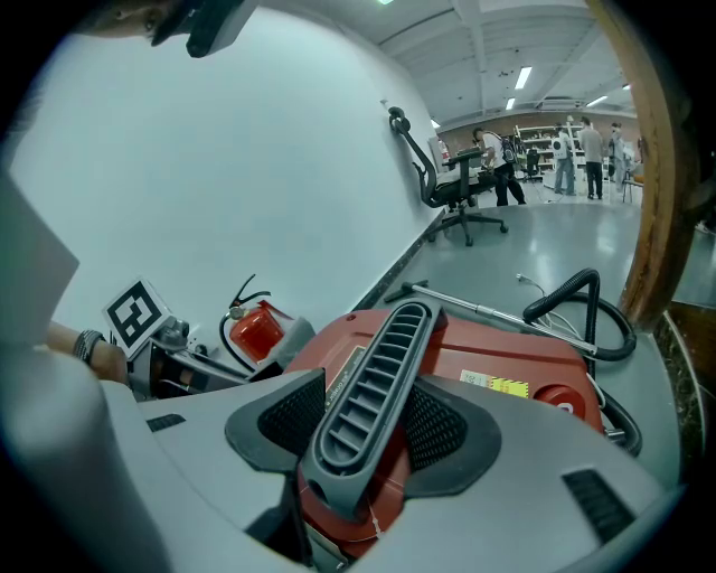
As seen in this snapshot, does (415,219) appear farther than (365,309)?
Yes

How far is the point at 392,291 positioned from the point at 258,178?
2.782 ft

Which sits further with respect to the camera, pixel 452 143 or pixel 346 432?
pixel 452 143

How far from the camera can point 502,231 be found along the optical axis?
1.085 metres

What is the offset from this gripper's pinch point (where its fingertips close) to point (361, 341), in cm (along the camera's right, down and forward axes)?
(0.8, -0.3, 4.5)

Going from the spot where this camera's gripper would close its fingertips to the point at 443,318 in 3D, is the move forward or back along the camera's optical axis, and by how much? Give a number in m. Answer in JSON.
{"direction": "forward", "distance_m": 0.025}

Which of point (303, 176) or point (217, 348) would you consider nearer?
point (217, 348)

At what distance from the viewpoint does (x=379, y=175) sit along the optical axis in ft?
3.125

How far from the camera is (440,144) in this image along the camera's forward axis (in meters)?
1.193

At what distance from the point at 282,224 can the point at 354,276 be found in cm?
40.7

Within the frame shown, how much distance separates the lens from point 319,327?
0.683 m

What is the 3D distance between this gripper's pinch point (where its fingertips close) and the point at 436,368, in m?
0.066

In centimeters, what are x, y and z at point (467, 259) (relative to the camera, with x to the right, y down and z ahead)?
(69.9, -19.1, 99.2)

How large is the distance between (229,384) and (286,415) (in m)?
0.151

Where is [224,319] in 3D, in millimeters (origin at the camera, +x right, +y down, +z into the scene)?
(-356, 82, 370)

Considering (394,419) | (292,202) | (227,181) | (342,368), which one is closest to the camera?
(394,419)

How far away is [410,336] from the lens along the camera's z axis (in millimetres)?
95

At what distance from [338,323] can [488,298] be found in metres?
0.778

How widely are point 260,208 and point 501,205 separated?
2.519 meters

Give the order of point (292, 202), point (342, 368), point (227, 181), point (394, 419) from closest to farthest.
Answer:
point (394, 419) < point (342, 368) < point (227, 181) < point (292, 202)

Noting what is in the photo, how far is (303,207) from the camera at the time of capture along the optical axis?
60.3cm

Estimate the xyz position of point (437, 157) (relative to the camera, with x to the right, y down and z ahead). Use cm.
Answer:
(79.1, -133.6, 137.9)

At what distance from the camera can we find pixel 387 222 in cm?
102.1

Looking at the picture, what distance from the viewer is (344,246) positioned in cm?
76.5

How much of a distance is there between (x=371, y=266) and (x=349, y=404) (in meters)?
0.867

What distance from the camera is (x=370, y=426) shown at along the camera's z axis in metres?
0.065

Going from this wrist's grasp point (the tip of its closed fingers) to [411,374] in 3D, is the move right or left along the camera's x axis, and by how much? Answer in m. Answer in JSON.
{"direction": "right", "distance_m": 0.032}
